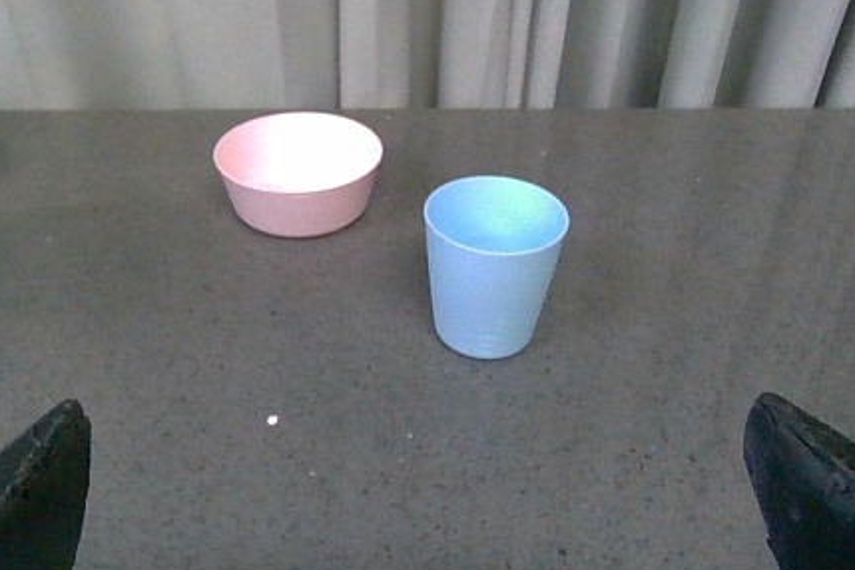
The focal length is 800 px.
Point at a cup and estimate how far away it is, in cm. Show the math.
Location: (497, 230)
Opposite edges: (497, 176), (497, 357)
Apparent size = 357 - 176 = 181 px
Physical size ≈ 10.6 cm
Depth = focal length · physical size / apparent size = 800 · 10.6 / 181 = 46.9 cm
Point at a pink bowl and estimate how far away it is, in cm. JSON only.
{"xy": [297, 170], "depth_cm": 63.9}
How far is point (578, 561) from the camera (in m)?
0.35
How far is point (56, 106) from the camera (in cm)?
77.0
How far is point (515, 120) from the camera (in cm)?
75.3
